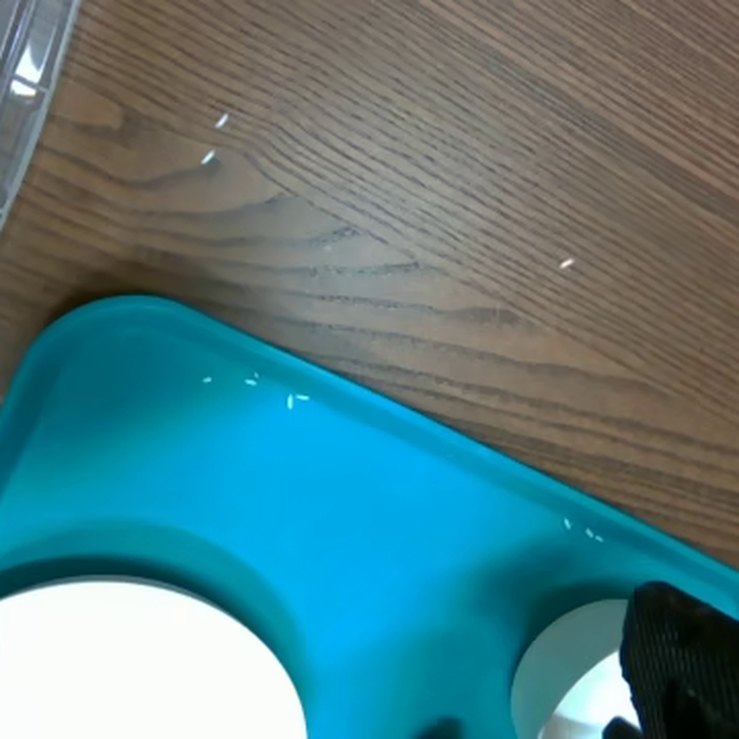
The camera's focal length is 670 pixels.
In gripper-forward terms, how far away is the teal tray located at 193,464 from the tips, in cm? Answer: 16.9 centimetres along the approach axis.
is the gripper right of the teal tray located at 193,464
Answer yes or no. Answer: yes
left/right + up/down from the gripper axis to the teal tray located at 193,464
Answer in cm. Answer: Shift 4.9 centimetres left and 9.0 centimetres down.
